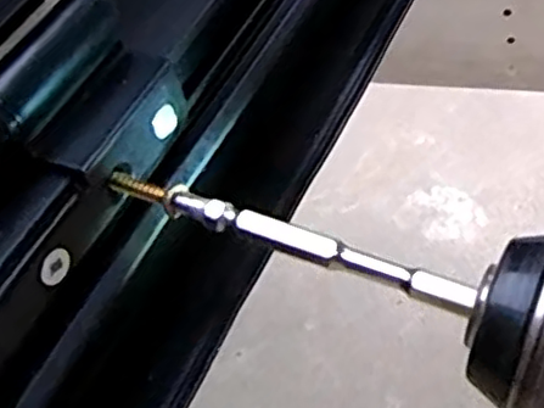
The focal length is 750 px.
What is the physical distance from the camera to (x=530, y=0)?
12.59 inches

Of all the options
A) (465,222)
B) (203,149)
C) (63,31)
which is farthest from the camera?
(465,222)

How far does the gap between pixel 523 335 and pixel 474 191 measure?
1.094 metres

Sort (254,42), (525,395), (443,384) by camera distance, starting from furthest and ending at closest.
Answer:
(443,384) > (254,42) > (525,395)

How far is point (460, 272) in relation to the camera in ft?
3.728

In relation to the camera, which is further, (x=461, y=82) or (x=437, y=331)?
(x=437, y=331)

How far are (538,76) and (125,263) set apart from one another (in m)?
0.248

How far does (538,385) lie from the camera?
12.3 centimetres

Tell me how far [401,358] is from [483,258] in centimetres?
21.8

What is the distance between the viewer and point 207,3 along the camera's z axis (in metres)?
0.203

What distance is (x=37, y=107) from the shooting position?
0.537 ft

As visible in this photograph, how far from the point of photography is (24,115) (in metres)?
0.162

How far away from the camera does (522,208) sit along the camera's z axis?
1.178 m

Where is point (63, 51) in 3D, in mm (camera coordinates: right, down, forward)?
(-46, -34, 170)

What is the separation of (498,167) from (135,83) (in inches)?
43.01

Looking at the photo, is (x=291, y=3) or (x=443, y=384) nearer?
(x=291, y=3)

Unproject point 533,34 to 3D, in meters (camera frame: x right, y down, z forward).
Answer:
(0.117, -0.076, 0.331)

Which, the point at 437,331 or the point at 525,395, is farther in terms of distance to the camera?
the point at 437,331

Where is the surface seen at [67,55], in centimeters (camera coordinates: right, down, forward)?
(-4.5, -3.3, 17.0)

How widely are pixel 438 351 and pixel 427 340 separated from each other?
2.3 cm

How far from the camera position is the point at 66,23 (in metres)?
0.172

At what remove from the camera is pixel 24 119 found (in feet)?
0.531

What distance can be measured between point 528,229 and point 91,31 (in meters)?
1.095
